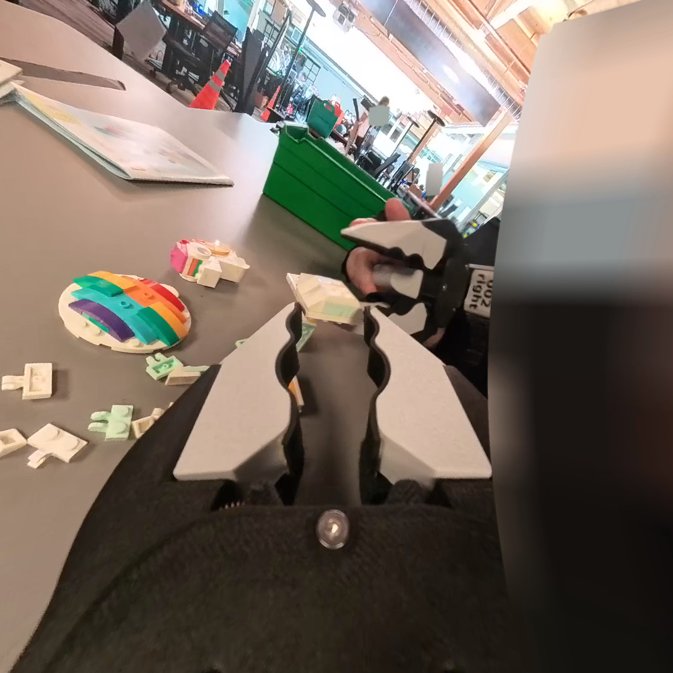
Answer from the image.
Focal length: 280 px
If I'm looking through this camera, how far away is the surface at (x=290, y=34) in centimetres?
Answer: The camera is 476.9 centimeters from the surface at (x=290, y=34).
In three-dimensional space, how far apart are the surface at (x=290, y=34) and the surface at (x=40, y=429) in centimetres?
Answer: They're about 696.2 centimeters apart.
Depth of the surface at (x=513, y=89) from the viewer in centimetres?
Answer: That's 438.9 centimeters.
how far is it the surface at (x=52, y=457) to the surface at (x=424, y=299)
(in centimetres)
Answer: Estimated: 23.8 centimeters.
